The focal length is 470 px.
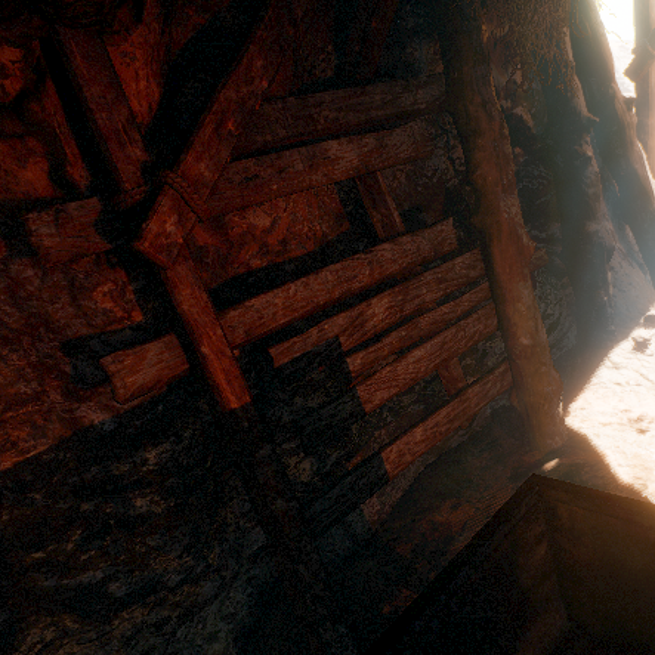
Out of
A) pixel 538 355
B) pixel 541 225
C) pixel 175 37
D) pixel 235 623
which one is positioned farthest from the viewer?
pixel 541 225

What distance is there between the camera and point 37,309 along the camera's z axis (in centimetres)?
244

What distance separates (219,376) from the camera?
2.41 metres

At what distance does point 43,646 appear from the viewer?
9.20 feet

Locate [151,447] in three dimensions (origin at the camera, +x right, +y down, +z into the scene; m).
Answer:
(-1.06, 0.74, 2.86)

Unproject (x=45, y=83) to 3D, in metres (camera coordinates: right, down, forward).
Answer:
(-1.19, -1.02, 2.14)

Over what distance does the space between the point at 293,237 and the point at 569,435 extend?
121 inches

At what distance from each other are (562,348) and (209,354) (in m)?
4.66

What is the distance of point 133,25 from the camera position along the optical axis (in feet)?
7.20

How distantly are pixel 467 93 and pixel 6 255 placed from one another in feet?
10.2

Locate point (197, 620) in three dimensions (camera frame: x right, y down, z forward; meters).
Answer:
(-0.91, 2.06, 3.19)

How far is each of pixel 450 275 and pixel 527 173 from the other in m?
2.13

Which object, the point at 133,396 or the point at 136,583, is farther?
the point at 136,583

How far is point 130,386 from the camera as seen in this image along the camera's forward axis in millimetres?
2334

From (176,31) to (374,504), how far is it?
3698 mm

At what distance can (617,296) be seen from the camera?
5.81 m

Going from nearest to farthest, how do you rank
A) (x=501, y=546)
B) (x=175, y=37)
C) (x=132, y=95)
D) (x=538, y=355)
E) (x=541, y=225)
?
(x=501, y=546), (x=132, y=95), (x=175, y=37), (x=538, y=355), (x=541, y=225)

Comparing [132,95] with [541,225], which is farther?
[541,225]

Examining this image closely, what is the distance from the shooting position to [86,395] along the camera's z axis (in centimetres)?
263

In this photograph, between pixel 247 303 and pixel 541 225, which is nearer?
pixel 247 303

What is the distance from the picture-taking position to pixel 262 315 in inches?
108

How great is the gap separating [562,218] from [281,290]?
3.84 metres

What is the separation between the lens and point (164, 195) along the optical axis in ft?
6.93
